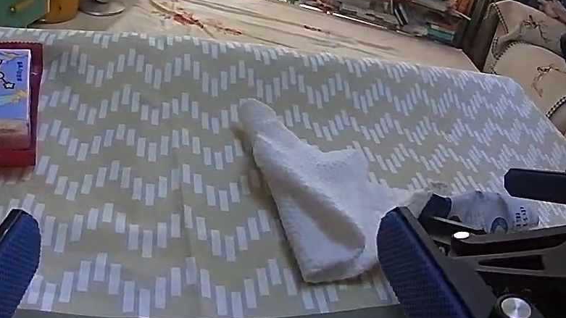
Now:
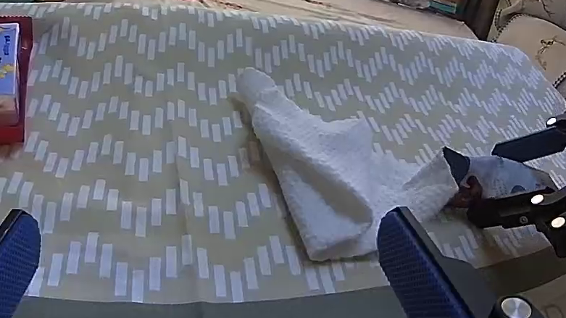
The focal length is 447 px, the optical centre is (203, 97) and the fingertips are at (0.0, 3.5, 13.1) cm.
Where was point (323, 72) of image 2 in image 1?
[321, 103]
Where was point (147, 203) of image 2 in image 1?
[153, 227]
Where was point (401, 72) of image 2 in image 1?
[396, 103]
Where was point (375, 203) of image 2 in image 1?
[368, 229]
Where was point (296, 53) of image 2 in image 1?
[296, 85]
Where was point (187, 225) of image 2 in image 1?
[190, 248]
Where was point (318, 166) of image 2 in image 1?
[315, 194]
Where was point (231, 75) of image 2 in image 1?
[233, 105]
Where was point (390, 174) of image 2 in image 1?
[384, 200]
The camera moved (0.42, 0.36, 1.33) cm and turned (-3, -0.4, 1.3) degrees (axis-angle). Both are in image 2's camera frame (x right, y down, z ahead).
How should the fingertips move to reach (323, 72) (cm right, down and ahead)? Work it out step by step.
In image 1: (321, 103)
Lens distortion: small
Without the rotation = (321, 103) rotated by (3, 0.4, -1.3) degrees = (324, 77)
Disparity in y = 77 - 72 = 5 px, too small to triangulate
Estimated depth ≈ 32.2 cm
Right of the camera ≈ 8.9 cm
Down from the camera ≈ -1.9 cm
Offset = (right, down, depth) - fingertips = (8.9, -1.9, 32.2) - (0.0, 3.5, 13.1) = (8.9, -5.4, 19.1) cm
Between the fingers? no
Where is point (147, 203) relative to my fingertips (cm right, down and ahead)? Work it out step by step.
In image 1: (153, 227)
Lens distortion: small
Without the rotation = (153, 227) rotated by (3, 0.4, -1.3) degrees = (159, 203)
Disparity in x = 159 - 147 = 12 px
Pixels from centre = 159 - 203 = -44 px
Depth = (focal length * move right - pixels from centre * move ahead) / disparity = (447 * 0.42 - (-44) * 1.33) / 12 = (187.74 - (-58.52)) / 12 = 246.26 / 12 = 20.5 cm
Right of the camera = (x - centre x) * depth / focal length = (147 - 203) * 20.5 / 447 = -2.6 cm
Down from the camera = (y - centre y) * depth / focal length = (203 - 97) * 20.5 / 447 = 4.9 cm
Offset = (right, down, depth) - fingertips = (-2.6, 4.9, 20.5) - (0.0, 3.5, 13.1) = (-2.6, 1.4, 7.4) cm
Between the fingers? no
